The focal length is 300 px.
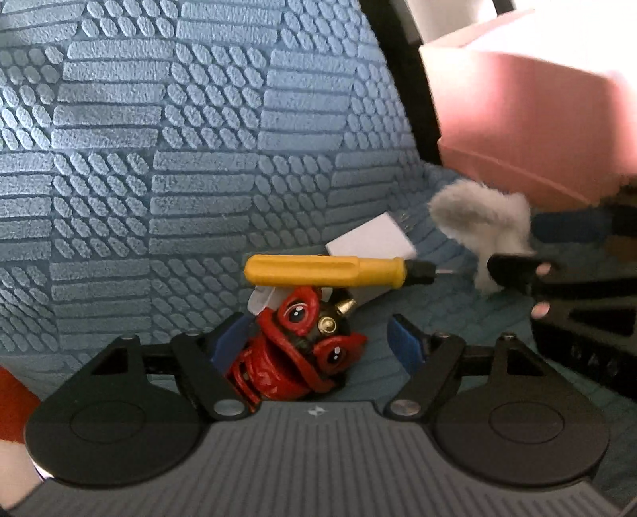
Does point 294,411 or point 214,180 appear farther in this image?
point 214,180

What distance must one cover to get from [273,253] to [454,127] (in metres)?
0.158

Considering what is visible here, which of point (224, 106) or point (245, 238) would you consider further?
point (245, 238)

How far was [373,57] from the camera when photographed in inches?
6.41

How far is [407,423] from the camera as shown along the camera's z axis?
5.7 centimetres

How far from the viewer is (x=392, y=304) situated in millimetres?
226

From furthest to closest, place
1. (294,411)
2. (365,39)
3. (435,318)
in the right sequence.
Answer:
(435,318)
(365,39)
(294,411)

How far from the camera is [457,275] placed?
219 millimetres

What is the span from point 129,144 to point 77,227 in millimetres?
50

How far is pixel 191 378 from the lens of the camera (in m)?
0.072

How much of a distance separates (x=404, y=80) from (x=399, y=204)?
103mm

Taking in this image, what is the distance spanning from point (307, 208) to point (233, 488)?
0.168 meters

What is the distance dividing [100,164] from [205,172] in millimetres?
58

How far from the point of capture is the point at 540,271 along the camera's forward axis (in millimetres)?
124

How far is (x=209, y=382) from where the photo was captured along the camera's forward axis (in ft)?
0.234

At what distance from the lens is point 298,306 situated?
0.159 metres

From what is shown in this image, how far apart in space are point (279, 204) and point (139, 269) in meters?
0.092

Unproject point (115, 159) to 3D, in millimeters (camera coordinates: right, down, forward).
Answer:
(-100, -49, 117)

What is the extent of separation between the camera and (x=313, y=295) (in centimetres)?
15.9

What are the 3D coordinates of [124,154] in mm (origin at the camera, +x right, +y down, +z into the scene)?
(-96, -52, 119)

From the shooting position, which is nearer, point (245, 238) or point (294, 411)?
point (294, 411)

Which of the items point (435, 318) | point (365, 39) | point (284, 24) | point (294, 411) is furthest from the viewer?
point (435, 318)

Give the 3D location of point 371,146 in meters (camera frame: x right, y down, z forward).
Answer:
(0.036, -0.077, 0.195)
